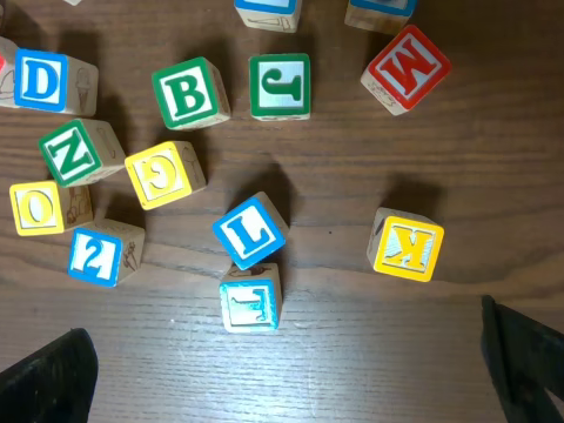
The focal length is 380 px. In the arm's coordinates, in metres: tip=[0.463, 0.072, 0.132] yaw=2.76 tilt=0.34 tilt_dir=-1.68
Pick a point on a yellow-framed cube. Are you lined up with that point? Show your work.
Yellow-framed cube: at (52, 209)
Spot straight below the gripper: (297, 244)
Error right in the picture ≈ -0.136 m
Error up in the picture ≈ 0.022 m
Picture right, in the arm's axes = (cos(yaw), sin(yaw)) = (cos(2.76), sin(2.76)) = (-0.928, 0.372)
Picture up, in the arm's axes = (-sin(yaw), cos(yaw)) = (-0.372, -0.928)
Move = error right × picture right + error up × picture up = -0.136 × (-0.928, 0.372) + 0.022 × (-0.372, -0.928) = (0.118, -0.071) m
Target = tip + move = (0.463, 0.072) + (0.118, -0.071) = (0.581, 0.001) m
Distance to move = √(0.118² + (-0.071)²) = 0.138 m
Lined up (within 0.02 m)? 0.138 ≥ 0.02, so no
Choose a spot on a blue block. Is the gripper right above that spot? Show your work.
Blue block: at (41, 68)
Spot straight below the gripper: (297, 244)
Error right in the picture ≈ -0.135 m
Error up in the picture ≈ 0.097 m
Picture right, in the arm's axes = (cos(yaw), sin(yaw)) = (cos(2.76), sin(2.76)) = (-0.928, 0.372)
Picture up, in the arm's axes = (-sin(yaw), cos(yaw)) = (-0.372, -0.928)
Move = error right × picture right + error up × picture up = -0.135 × (-0.928, 0.372) + 0.097 × (-0.372, -0.928) = (0.089, -0.140) m
Target = tip + move = (0.463, 0.072) + (0.089, -0.140) = (0.552, -0.068) m
Distance to move = √(0.089² + (-0.140)²) = 0.166 m
Lined up (within 0.02 m)? 0.166 ≥ 0.02, so no
